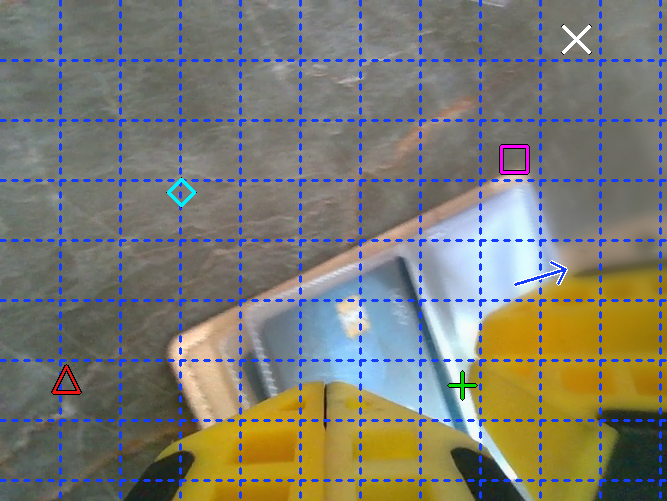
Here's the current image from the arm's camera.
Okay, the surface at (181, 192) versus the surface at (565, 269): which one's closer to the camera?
the surface at (181, 192)
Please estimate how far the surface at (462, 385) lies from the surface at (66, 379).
roughly 116 mm
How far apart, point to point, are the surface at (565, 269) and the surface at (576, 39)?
roughly 136 mm
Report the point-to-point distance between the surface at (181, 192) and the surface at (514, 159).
roughly 146 mm
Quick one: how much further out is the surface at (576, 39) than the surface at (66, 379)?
roughly 137 mm
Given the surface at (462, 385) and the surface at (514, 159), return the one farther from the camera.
the surface at (514, 159)
